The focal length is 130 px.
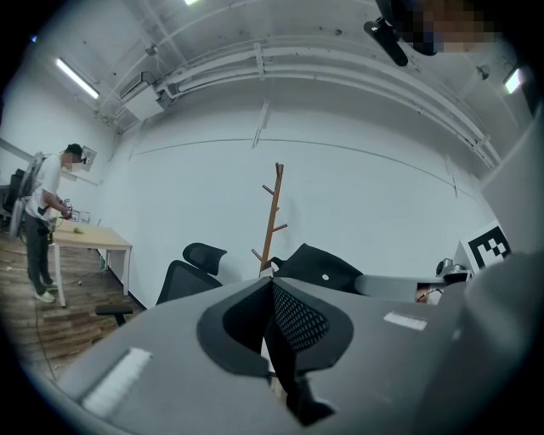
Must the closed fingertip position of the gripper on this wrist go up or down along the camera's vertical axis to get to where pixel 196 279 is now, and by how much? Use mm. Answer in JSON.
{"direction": "down", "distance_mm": 332}

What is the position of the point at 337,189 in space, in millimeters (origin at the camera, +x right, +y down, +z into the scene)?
(501, -202, 929)

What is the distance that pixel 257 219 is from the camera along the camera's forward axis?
0.958 meters

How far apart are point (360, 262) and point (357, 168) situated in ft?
2.516

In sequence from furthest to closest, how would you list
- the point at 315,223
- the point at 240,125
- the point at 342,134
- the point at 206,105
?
1. the point at 206,105
2. the point at 240,125
3. the point at 342,134
4. the point at 315,223

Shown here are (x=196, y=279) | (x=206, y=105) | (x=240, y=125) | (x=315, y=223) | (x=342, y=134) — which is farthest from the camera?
(x=206, y=105)

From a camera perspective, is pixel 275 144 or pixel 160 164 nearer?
pixel 275 144

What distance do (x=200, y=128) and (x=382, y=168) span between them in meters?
2.091

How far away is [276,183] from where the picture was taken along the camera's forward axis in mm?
736

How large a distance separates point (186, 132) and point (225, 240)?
1.595m

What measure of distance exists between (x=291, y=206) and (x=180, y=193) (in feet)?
3.598

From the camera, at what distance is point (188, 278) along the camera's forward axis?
663 mm

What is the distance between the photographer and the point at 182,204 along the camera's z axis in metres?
1.095

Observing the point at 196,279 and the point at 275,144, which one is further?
the point at 275,144

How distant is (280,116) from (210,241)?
4.705 feet

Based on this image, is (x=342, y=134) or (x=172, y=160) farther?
(x=172, y=160)

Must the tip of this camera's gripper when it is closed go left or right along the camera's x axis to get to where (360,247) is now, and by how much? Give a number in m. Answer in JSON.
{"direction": "right", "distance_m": 0.630}

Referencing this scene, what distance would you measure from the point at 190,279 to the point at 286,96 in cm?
211.8

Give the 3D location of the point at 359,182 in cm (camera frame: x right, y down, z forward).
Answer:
(71.6, -27.6, 91.8)

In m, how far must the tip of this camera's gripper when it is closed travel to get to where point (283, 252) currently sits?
0.798

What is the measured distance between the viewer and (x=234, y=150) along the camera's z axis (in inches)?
45.15

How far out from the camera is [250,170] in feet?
3.497

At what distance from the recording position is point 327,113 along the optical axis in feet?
3.728

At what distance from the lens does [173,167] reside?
1.239 metres

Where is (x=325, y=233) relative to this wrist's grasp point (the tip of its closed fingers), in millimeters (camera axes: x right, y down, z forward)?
(371, 71, 759)

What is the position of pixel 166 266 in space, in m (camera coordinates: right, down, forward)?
(-1.021, 0.487, 0.976)

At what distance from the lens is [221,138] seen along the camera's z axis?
4.000 feet
